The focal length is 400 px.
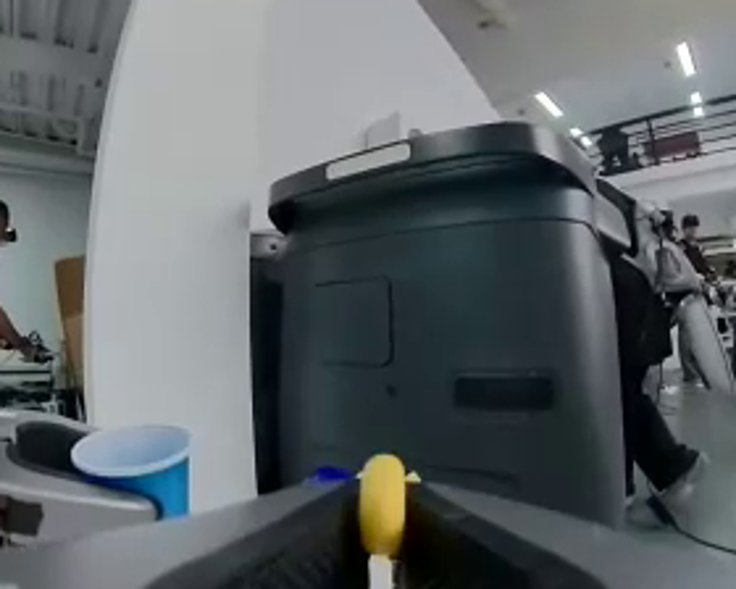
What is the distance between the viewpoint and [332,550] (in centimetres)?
8.7

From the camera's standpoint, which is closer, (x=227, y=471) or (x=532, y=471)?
(x=532, y=471)

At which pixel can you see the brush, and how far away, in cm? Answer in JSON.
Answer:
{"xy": [382, 508], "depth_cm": 9.5}

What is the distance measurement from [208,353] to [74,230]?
346.0cm

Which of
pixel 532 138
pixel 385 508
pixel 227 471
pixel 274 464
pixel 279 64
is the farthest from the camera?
pixel 279 64

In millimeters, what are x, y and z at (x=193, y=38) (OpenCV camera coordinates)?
(-300, -431, 572)

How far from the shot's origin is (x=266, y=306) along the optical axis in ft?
2.576

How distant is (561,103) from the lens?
517.4 cm

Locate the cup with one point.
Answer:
(132,464)

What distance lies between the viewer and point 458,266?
1.631 ft

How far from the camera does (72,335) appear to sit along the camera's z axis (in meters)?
1.373

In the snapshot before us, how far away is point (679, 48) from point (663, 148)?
1.402 m

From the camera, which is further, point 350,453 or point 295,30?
point 295,30

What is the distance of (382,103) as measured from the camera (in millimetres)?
2125

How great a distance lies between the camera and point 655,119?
14.207 feet

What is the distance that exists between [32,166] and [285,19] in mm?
2770

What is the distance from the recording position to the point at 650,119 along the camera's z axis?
4319mm

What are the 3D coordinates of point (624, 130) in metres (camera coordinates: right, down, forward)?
(3.555, -2.284, 4.654)

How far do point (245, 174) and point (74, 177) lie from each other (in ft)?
11.648
